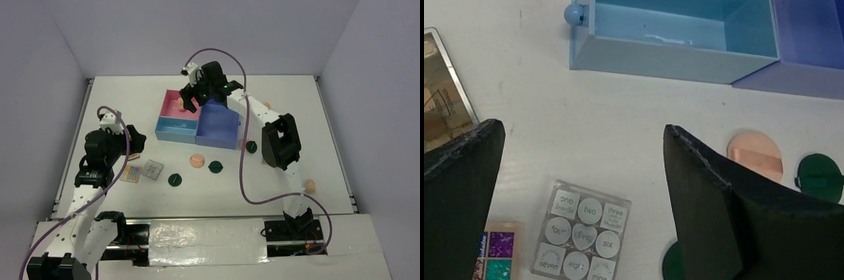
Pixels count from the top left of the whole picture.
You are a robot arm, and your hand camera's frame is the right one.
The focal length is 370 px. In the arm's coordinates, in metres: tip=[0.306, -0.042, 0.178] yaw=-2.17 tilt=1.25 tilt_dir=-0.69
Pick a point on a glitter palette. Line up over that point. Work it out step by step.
Glitter palette: pixel (493, 271)
Going straight down, the gripper lands at: (532, 179)
Error right in the picture ~ -0.024 m
Error up in the picture ~ -0.067 m
Picture right, in the arm's axes = (cos(yaw), sin(yaw)) = (cos(-2.17), sin(-2.17)) = (-0.564, -0.826)
Picture up, in the arm's axes = (-sin(yaw), cos(yaw)) = (0.826, -0.564)
Move = error right * picture right + error up * picture up = -0.024 * (-0.564, -0.826) + (-0.067) * (0.826, -0.564) = (-0.042, 0.058) m
Target = tip + move = (0.306, -0.042) + (-0.042, 0.058) = (0.264, 0.016) m
Length of the move = sqrt((-0.042)**2 + 0.058**2) = 0.072 m
Lined up to begin with (within 0.02 m)? 0.072 >= 0.02, so no
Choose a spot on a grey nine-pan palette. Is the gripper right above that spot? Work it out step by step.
Grey nine-pan palette: pixel (582, 236)
Going straight down, the gripper lands at: (532, 179)
Error right in the picture ~ 0.040 m
Error up in the picture ~ -0.042 m
Picture right, in the arm's axes = (cos(yaw), sin(yaw)) = (cos(-2.17), sin(-2.17)) = (-0.564, -0.826)
Picture up, in the arm's axes = (-sin(yaw), cos(yaw)) = (0.826, -0.564)
Move = error right * picture right + error up * picture up = 0.040 * (-0.564, -0.826) + (-0.042) * (0.826, -0.564) = (-0.057, -0.009) m
Target = tip + move = (0.306, -0.042) + (-0.057, -0.009) = (0.249, -0.051) m
Length of the move = sqrt((-0.057)**2 + (-0.009)**2) = 0.058 m
Lined up (within 0.02 m)? 0.058 >= 0.02, so no
